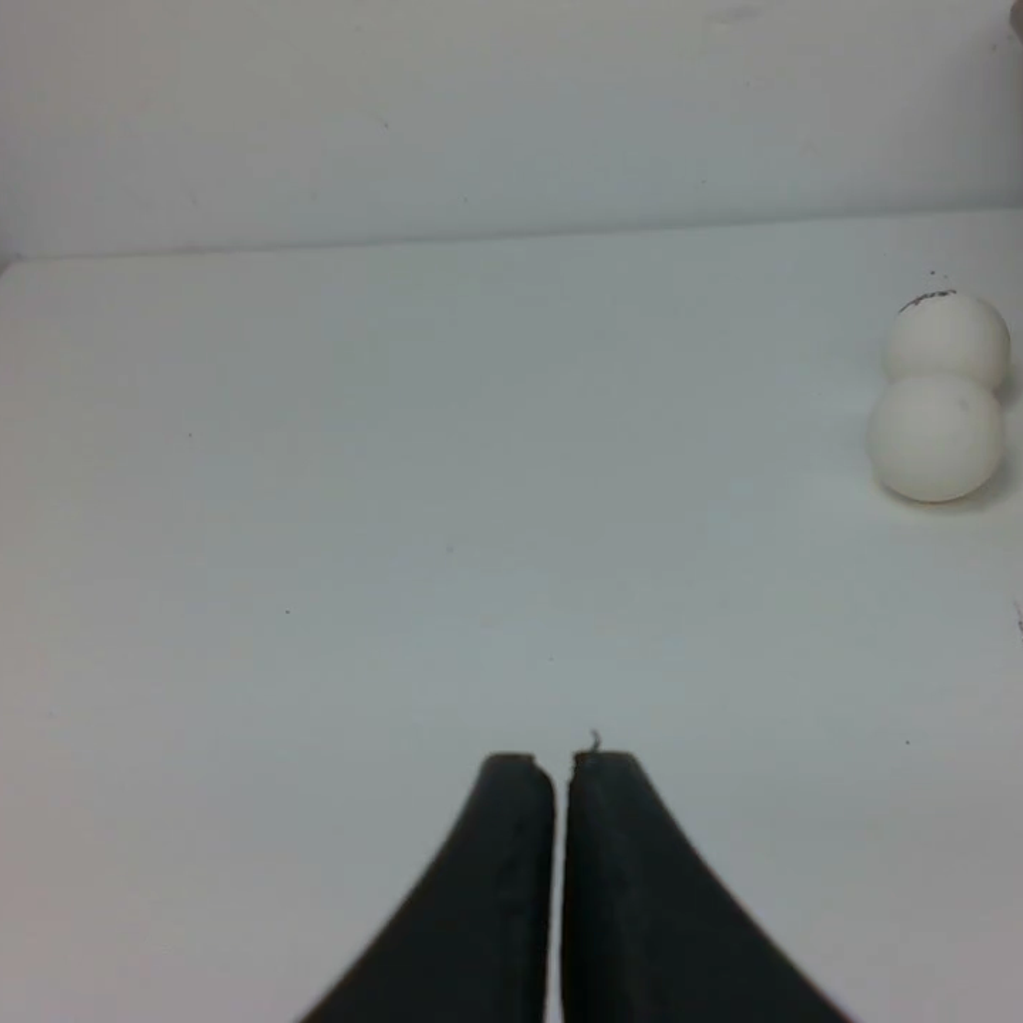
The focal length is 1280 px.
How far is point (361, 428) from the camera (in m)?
0.46
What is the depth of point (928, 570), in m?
0.38
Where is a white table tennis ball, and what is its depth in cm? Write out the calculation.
Position in the image: (939, 424)
Edge pixels: (867, 439), (1003, 439)
Size in pixels = 1003 − 867 = 136 px
True size ≈ 3.9 cm
Depth = focal length × true size ÷ size in pixels = 1280 × 3.9 ÷ 136 = 36.7 cm
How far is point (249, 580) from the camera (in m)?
0.40
